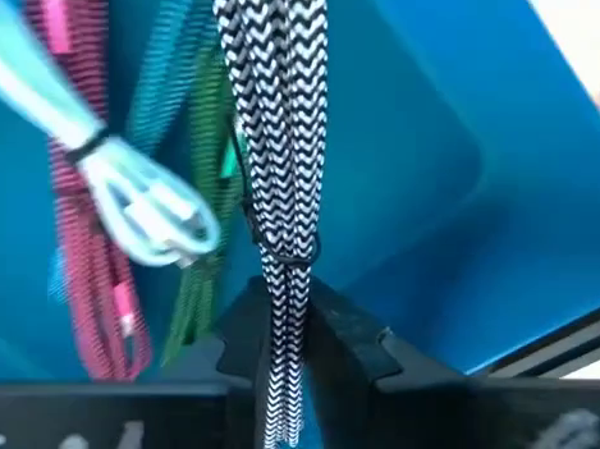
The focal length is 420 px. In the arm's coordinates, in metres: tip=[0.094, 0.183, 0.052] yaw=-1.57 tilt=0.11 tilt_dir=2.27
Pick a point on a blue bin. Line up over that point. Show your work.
Blue bin: at (489, 218)
Going straight down, the gripper lands at: (290, 291)
Gap right in the image ≈ 0.077 m
Gap up in the image ≈ -0.003 m
Image right, in the arm's axes = (cos(yaw), sin(yaw)) = (cos(-1.57), sin(-1.57)) = (0.001, -1.000)
Image up, in the arm's axes = (-sin(yaw), cos(yaw)) = (1.000, 0.001)
Move = gap right × image right + gap up × image up = 0.077 × (0.001, -1.000) + (-0.003) × (1.000, 0.001) = (-0.003, -0.077) m
Goal = tip + move = (0.094, 0.183) + (-0.003, -0.077) = (0.091, 0.106) m
Distance to move = √((-0.003)² + (-0.077)²) = 0.077 m
Lined up before the move (within 0.02 m)? 0.077 ≥ 0.02, so no
